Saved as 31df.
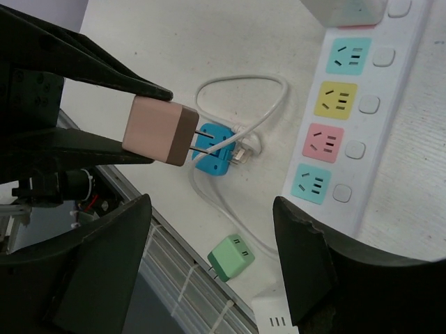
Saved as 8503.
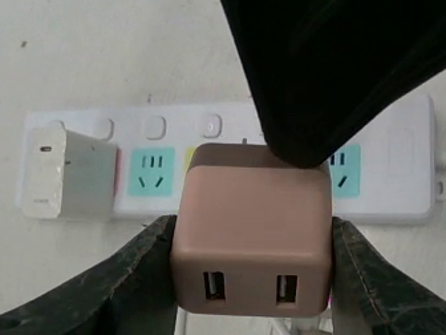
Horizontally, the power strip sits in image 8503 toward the right.
